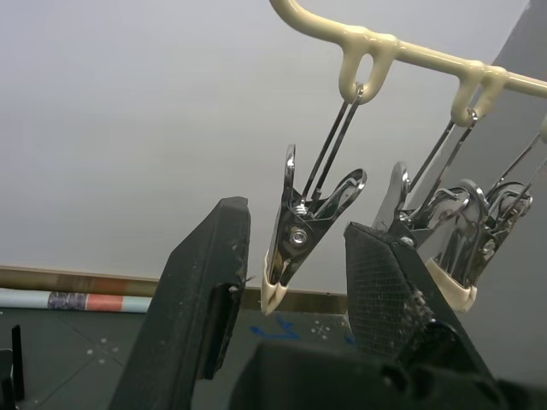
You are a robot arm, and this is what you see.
Need the farther of the spot at (x=417, y=307) and the end clip located at (x=301, y=236) from the camera. Reply in plain English. -> Looks like the end clip located at (x=301, y=236).
From this vantage point, how far off is the spot at (x=144, y=75)? Reply in plain English. -> About 60.0 cm.
Would the spot at (x=379, y=357) be more than 4 cm from the camera in this shot? -> Yes
So how far away from us is the spot at (x=244, y=208) in this picture? Reply in plain English. -> That's 9.1 cm.
Less than 4 cm between the lens and the spot at (x=464, y=372)? -> No
